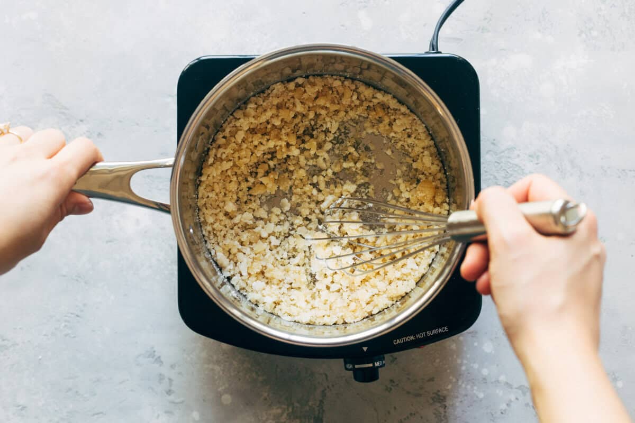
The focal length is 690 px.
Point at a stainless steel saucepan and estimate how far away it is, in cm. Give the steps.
Position in the image: (200, 143)
Opposite edges: (76, 190), (470, 165)
Size in the image = √((470 - 76)² + (190 - 165)²) = 395 px
Actual size ≈ 29.3 cm
Distance from the camera = focal length · actual size / size in the image = 690 · 29.3 / 395 = 51.2 cm
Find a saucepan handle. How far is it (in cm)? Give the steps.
Position in the image: (120, 181)
Opposite edges: (75, 183), (173, 164)
Size in the image = √((173 - 75)² + (183 - 164)²) = 100 px
Actual size ≈ 7.1 cm
Distance from the camera = focal length · actual size / size in the image = 690 · 7.1 / 100 = 49.0 cm
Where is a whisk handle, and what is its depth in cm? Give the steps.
Position in the image: (531, 211)
Opposite edges: (447, 226), (586, 212)
Size in the image = √((586 - 447)² + (226 - 212)²) = 140 px
Actual size ≈ 8.1 cm
Distance from the camera = focal length · actual size / size in the image = 690 · 8.1 / 140 = 39.9 cm
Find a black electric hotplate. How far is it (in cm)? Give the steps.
Position in the image: (428, 319)
Opposite edges: (288, 355), (433, 53)
Size in the image = √((433 - 288)² + (355 - 53)²) = 335 px
Actual size ≈ 26.3 cm
Distance from the camera = focal length · actual size / size in the image = 690 · 26.3 / 335 = 54.2 cm
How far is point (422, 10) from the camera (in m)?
0.616
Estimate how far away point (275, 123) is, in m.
0.564
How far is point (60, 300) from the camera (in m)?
0.617
